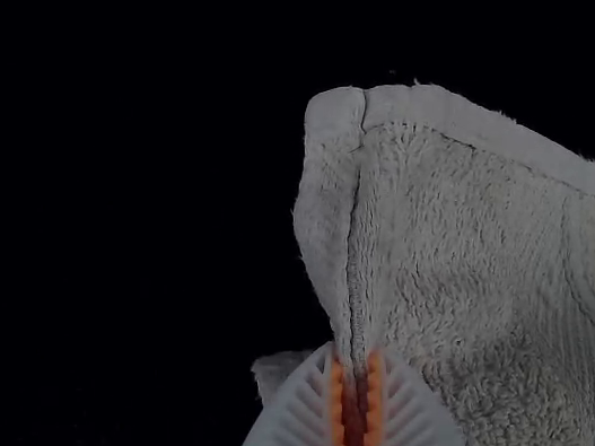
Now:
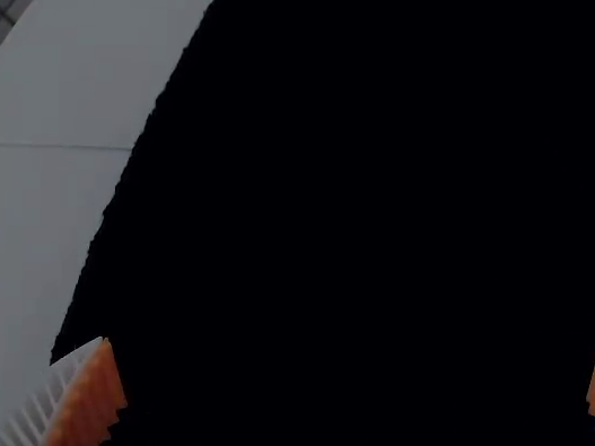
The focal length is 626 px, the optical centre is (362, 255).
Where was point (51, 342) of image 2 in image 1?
out of view
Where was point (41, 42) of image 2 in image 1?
out of view
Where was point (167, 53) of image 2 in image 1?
out of view
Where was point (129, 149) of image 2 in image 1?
out of view
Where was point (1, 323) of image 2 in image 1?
out of view
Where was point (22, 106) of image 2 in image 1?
out of view
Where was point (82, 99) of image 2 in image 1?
out of view
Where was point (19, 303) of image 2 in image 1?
out of view
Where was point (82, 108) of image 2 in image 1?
out of view
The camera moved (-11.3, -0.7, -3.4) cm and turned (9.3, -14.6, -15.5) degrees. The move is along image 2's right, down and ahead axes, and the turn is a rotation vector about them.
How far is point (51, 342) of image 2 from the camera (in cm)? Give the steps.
Match in image 1: out of view, so can't triangulate
Depth ≈ 27.0 cm
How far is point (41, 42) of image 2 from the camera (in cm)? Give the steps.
Match in image 1: out of view, so can't triangulate
Depth ≈ 38.9 cm
